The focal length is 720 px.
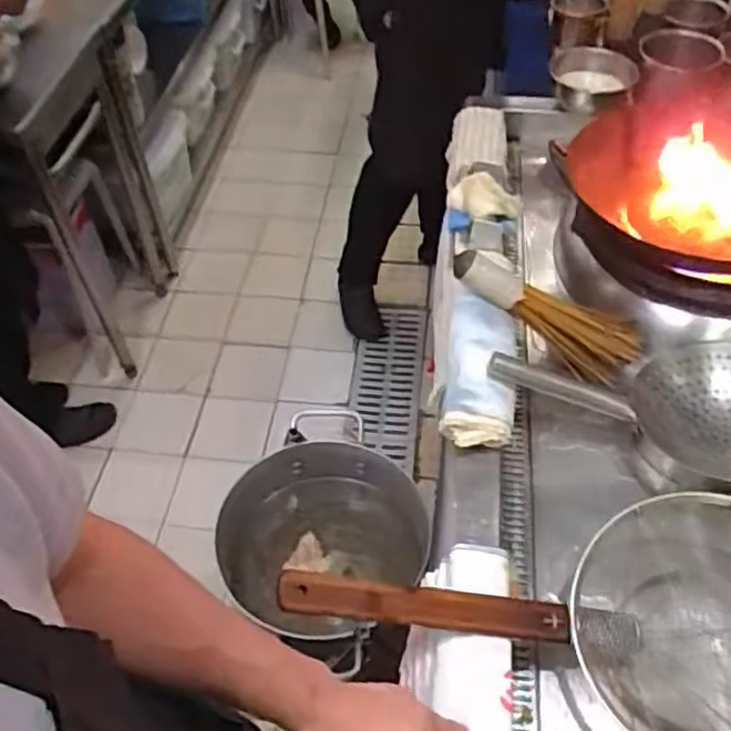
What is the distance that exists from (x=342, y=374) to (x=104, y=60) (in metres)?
0.981

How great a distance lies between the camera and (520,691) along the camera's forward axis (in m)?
0.803

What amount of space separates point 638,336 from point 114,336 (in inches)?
55.44

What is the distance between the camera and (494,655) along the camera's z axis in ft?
2.412

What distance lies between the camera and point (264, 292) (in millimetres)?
2250

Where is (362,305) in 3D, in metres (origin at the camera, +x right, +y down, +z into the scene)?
(-0.008, -0.178, 2.114)

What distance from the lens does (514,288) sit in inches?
40.12

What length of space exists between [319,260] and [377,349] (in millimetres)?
451

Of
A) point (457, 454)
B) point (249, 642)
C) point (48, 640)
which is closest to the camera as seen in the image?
point (48, 640)

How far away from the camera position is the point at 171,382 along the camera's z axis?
202.6 cm

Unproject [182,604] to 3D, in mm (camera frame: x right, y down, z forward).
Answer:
(-136, 176, 530)

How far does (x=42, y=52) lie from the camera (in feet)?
4.967

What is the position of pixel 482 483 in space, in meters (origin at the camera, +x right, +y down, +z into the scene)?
(0.151, 0.152, 0.926)

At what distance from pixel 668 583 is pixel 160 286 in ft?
5.627

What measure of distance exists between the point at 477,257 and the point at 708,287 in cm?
34.1

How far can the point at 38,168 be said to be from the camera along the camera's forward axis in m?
1.440

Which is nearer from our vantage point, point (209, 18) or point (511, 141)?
point (511, 141)

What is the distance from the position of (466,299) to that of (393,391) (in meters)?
0.926

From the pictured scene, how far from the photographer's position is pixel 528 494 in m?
0.980

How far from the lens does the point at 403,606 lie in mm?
712

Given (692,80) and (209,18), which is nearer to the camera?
(692,80)

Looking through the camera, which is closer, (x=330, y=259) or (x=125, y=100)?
(x=125, y=100)

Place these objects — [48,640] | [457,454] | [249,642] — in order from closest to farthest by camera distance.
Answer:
[48,640]
[249,642]
[457,454]
